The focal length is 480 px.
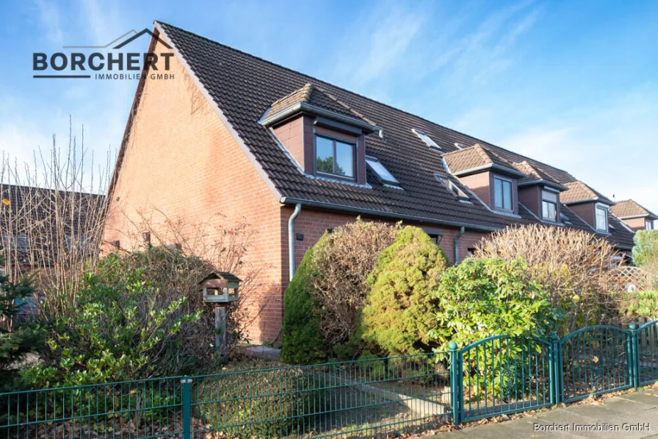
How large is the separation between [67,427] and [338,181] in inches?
305

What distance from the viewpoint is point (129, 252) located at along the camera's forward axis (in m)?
8.37

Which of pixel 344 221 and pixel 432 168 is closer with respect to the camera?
pixel 344 221

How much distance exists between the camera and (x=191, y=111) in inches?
516

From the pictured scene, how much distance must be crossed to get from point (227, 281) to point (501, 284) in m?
4.12

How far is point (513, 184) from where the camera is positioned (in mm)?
17484

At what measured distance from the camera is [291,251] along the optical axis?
10.0 m

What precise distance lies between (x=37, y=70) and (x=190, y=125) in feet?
12.1

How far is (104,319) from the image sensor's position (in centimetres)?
615

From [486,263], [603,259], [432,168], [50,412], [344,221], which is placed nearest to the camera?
[50,412]

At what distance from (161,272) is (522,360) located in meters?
5.68

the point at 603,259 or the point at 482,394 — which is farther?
the point at 603,259

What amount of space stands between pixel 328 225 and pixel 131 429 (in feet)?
20.4

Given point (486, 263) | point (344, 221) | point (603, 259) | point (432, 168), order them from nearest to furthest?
point (486, 263) → point (603, 259) → point (344, 221) → point (432, 168)

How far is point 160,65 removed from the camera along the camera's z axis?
14.6 meters

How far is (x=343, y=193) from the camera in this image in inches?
446

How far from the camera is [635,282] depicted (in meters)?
14.2

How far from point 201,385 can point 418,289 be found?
3.33m

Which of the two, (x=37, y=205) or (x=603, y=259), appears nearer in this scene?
(x=37, y=205)

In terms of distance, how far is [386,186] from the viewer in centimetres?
1300

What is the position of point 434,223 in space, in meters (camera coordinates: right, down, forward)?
(2.86, 0.12, 13.09)

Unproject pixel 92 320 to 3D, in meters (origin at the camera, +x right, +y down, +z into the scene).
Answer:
(-2.82, 1.21, 5.76)

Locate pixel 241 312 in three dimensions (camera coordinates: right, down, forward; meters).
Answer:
(-1.59, 1.69, 8.84)
